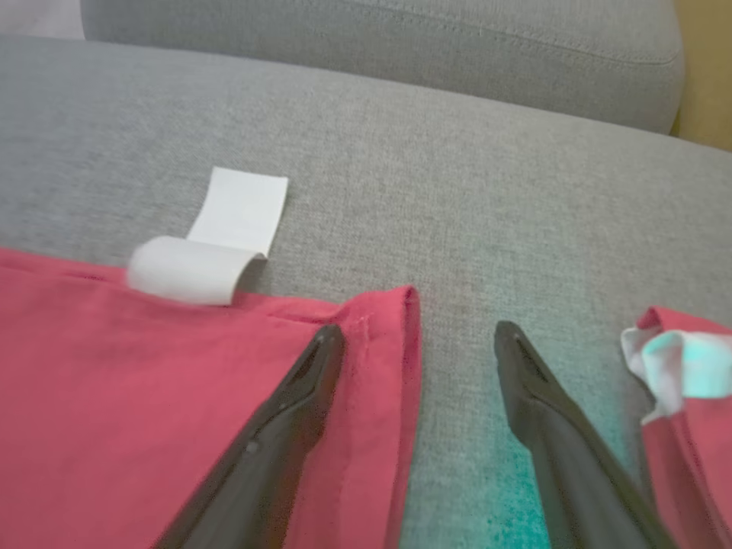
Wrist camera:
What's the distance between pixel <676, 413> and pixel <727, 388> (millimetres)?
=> 12
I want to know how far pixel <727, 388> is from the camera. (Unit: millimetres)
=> 69
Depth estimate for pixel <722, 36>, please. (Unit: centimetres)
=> 29.8
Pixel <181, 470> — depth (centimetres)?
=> 8.4
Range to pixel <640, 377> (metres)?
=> 0.101
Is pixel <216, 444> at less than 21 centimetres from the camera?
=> yes
